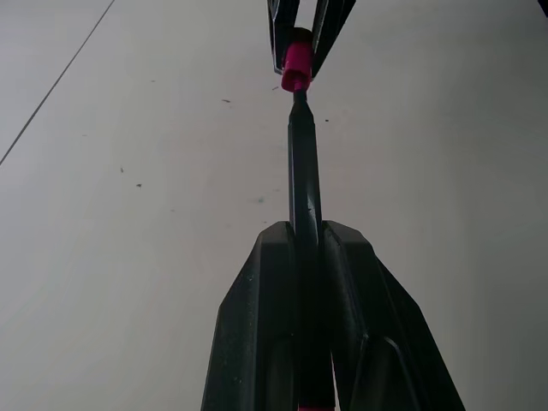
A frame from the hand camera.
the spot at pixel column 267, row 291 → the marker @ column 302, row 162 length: 4.8 cm
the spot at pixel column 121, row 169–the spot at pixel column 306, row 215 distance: 16.8 cm
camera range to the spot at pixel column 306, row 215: 9.3 cm
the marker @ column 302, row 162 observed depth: 10.2 cm
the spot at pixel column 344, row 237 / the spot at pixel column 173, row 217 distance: 13.7 cm
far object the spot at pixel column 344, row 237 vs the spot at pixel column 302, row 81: the spot at pixel column 302, row 81
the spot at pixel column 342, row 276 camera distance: 7.0 cm
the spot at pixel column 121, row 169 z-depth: 21.8 cm
